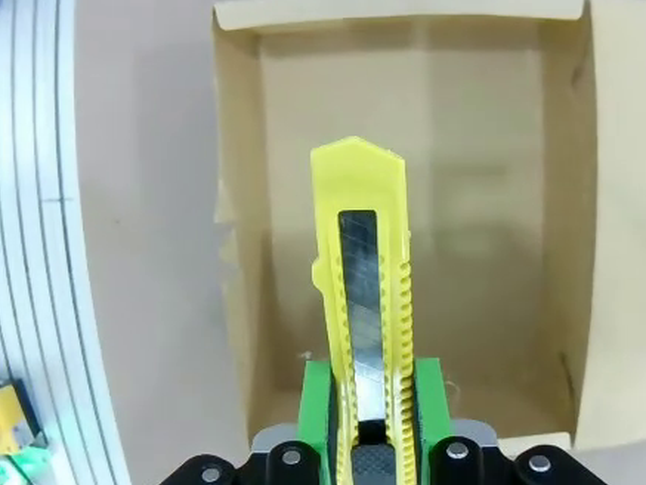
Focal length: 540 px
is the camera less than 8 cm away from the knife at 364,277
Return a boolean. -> False
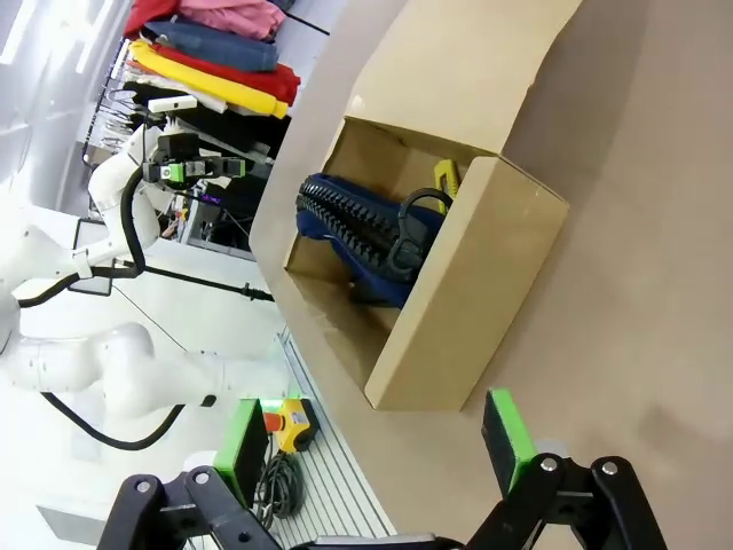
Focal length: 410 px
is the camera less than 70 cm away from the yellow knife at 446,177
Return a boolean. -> True
